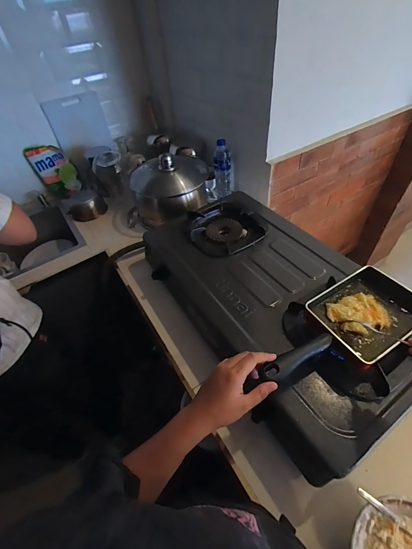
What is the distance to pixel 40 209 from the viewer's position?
113.8 cm

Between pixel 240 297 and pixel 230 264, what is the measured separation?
90mm

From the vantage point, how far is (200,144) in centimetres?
117.8

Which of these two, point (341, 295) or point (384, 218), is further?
point (384, 218)

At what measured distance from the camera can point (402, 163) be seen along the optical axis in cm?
129.3

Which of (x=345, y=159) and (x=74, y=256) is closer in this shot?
(x=74, y=256)

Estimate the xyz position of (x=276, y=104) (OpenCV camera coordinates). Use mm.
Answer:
(212, -513, 784)

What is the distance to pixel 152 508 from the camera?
21.9cm

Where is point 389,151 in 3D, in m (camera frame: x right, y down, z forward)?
(0.880, -0.588, 1.244)

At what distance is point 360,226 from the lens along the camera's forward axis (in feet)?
5.030

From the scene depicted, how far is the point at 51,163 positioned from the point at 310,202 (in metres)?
1.147

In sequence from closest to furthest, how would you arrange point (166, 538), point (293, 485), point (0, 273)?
point (166, 538)
point (293, 485)
point (0, 273)

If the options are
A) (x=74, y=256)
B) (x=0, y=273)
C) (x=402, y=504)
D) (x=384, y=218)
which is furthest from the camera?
(x=384, y=218)

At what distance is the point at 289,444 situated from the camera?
1.421 ft

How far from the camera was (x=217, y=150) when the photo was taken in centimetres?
96.2

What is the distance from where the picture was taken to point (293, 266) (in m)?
0.644

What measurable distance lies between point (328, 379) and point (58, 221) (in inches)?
50.06

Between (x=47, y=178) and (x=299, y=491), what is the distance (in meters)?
1.375

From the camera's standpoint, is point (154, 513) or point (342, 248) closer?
point (154, 513)

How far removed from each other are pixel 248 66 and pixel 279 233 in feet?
1.649

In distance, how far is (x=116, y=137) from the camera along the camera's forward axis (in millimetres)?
1271

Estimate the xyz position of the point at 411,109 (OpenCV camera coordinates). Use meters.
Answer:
(0.901, -0.724, 1.139)

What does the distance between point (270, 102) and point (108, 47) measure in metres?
0.872
